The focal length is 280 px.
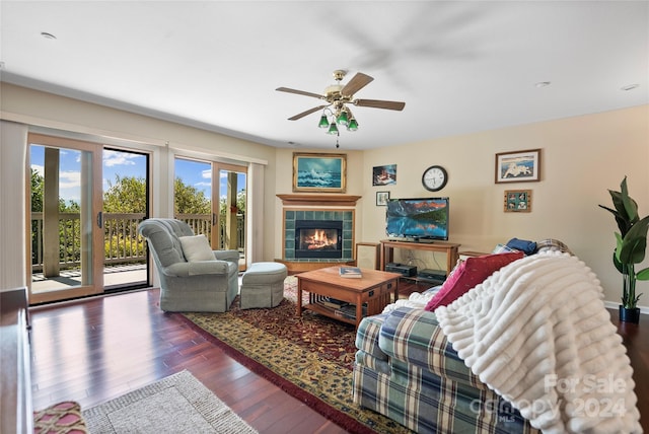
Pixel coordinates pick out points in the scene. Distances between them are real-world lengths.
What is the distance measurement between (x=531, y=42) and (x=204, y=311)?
12.0 feet

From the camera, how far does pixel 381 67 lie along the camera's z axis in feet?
7.95

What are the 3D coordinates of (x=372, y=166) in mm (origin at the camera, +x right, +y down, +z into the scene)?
(929, -968, 5434)

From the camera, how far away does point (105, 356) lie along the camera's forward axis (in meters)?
2.06

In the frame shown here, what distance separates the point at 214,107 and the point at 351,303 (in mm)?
2774

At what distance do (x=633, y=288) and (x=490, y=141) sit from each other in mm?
2343

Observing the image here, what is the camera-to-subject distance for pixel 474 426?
3.92ft

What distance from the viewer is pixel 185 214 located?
461 cm

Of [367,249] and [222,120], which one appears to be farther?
[367,249]

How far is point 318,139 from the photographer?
15.6ft

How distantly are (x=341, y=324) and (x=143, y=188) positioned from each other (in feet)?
11.7

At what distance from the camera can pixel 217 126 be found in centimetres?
416

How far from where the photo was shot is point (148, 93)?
3039 mm

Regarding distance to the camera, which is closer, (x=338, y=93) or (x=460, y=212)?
(x=338, y=93)

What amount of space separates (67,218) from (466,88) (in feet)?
15.5

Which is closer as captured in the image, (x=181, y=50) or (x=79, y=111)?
(x=181, y=50)

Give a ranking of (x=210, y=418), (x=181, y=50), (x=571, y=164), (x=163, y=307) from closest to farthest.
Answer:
(x=210, y=418)
(x=181, y=50)
(x=163, y=307)
(x=571, y=164)

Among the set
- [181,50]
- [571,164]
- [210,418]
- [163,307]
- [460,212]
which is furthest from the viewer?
[460,212]

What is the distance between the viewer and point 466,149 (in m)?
4.34

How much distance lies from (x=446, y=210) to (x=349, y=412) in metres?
3.38

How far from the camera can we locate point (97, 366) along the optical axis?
193cm

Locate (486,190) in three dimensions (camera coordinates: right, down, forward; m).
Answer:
(2.40, -0.40, 4.18)

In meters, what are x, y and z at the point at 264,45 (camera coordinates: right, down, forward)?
(-0.46, -1.30, 2.13)
